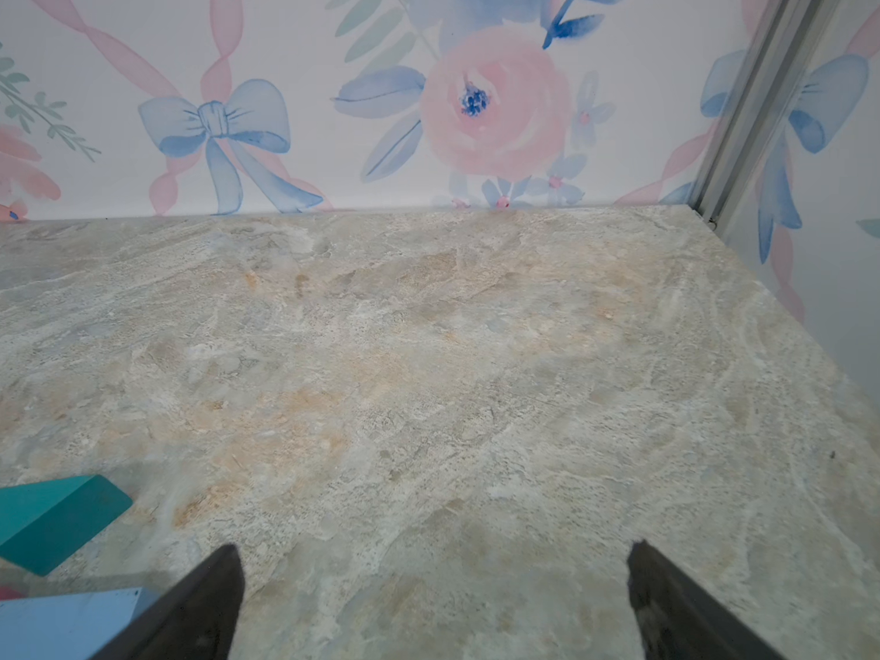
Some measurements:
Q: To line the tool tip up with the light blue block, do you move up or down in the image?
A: down
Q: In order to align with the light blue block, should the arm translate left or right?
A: left
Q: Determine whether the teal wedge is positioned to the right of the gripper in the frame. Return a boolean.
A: false
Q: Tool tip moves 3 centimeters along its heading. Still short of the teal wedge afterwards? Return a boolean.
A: true
